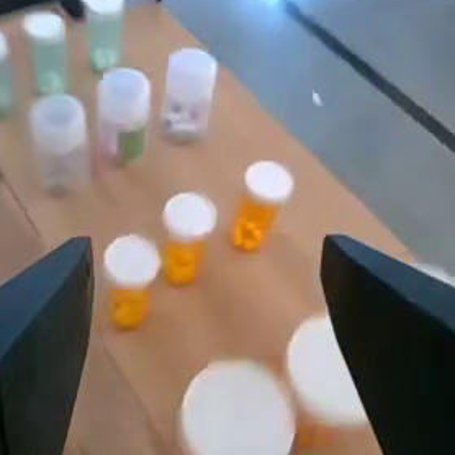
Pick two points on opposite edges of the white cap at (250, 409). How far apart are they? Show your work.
Physical size: about 4.4 cm
Opposite edges: (182, 409), (292, 409)
Size in the image = 292 - 182 = 110 px
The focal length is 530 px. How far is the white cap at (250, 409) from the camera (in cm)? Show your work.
Distance from the camera = focal length * physical size / size in the image = 530 * 4.4 / 110 = 21.2 cm
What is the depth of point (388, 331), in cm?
8.1
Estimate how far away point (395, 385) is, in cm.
7.9
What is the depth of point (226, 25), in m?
2.016
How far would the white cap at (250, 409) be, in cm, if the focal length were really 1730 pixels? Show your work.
Distance from the camera = focal length * physical size / size in the image = 1730 * 4.4 / 110 = 69.2 cm
